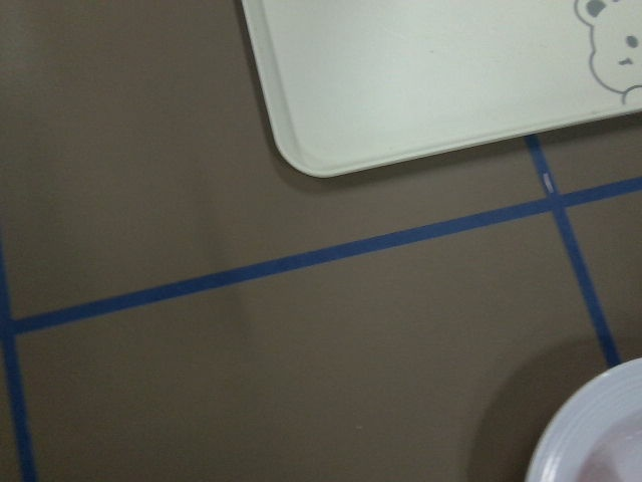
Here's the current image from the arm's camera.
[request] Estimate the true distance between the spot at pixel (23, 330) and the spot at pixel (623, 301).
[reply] Estimated: 42.6 cm.
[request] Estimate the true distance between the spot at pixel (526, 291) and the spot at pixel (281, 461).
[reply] Estimated: 20.4 cm.
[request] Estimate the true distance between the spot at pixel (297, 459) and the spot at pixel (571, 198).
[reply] Estimated: 26.5 cm.
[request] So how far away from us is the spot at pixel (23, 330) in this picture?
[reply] 33.9 cm from the camera.
